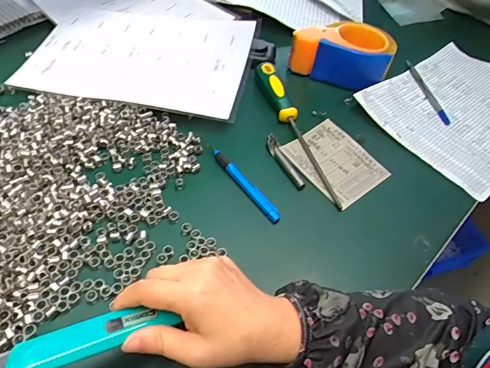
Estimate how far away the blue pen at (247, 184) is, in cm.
45.8
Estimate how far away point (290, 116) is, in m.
0.49
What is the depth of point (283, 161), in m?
0.48
